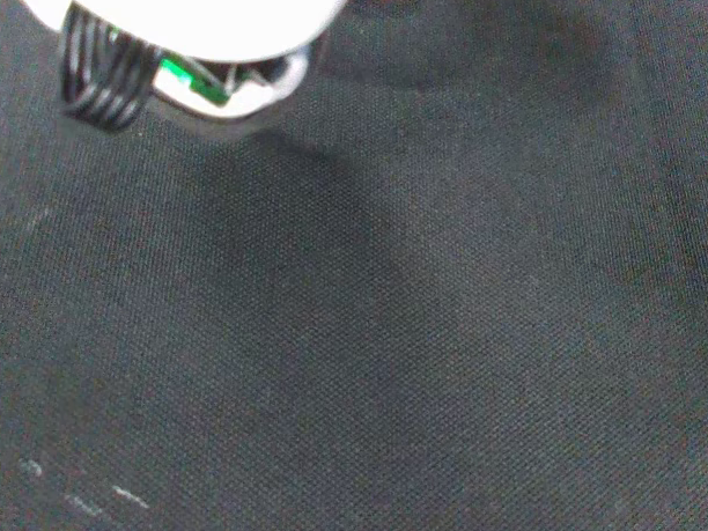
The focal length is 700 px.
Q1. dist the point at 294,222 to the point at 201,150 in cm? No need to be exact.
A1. 2

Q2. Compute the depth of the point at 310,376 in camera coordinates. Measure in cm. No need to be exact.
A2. 12

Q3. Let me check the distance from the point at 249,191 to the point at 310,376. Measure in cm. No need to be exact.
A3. 4

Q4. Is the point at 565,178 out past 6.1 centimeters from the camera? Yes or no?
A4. yes

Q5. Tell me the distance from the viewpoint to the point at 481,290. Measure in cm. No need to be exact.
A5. 13

